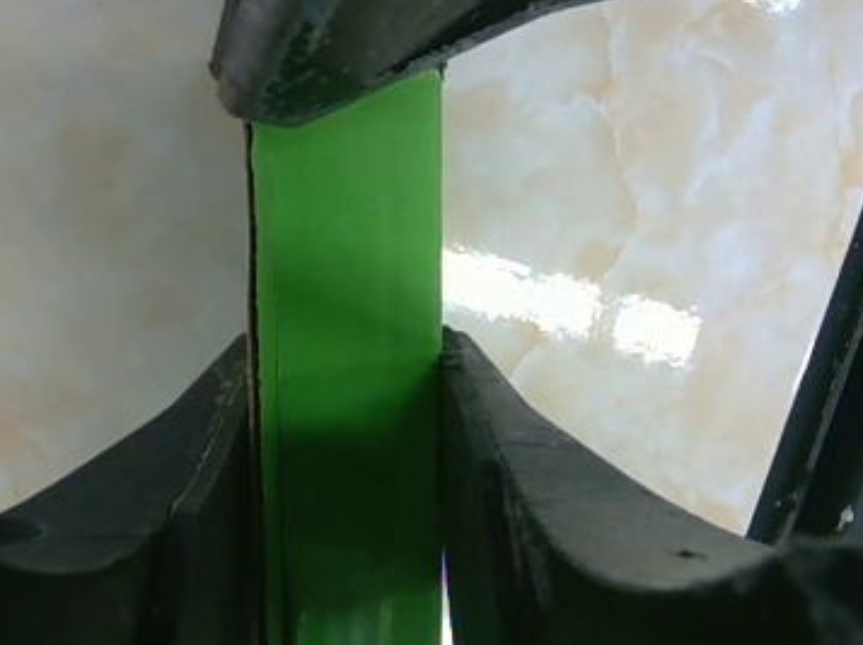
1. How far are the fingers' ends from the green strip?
3.3 cm.
